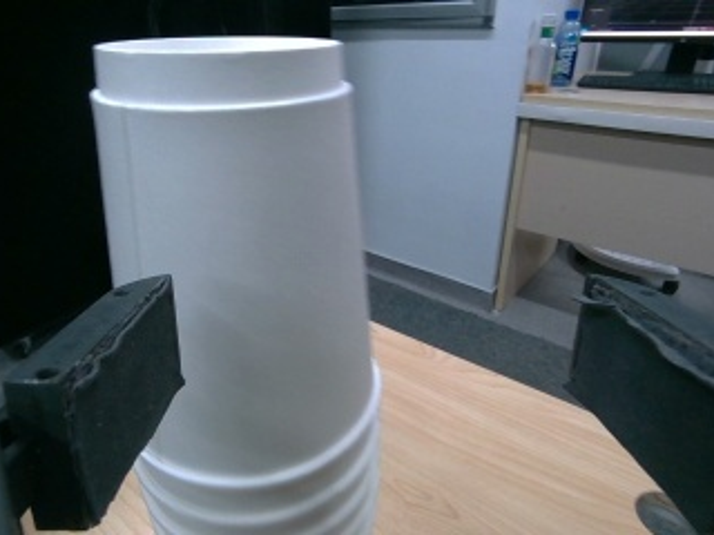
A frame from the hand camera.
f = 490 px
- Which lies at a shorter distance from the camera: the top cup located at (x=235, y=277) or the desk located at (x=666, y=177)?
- The top cup.
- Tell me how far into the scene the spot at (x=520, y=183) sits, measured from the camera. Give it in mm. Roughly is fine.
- 1540mm.
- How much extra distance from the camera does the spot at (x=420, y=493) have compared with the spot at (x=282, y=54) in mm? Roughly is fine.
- 300mm.
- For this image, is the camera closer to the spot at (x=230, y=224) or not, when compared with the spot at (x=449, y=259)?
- Yep.
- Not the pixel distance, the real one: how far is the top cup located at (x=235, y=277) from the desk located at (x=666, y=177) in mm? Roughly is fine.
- 1448mm.
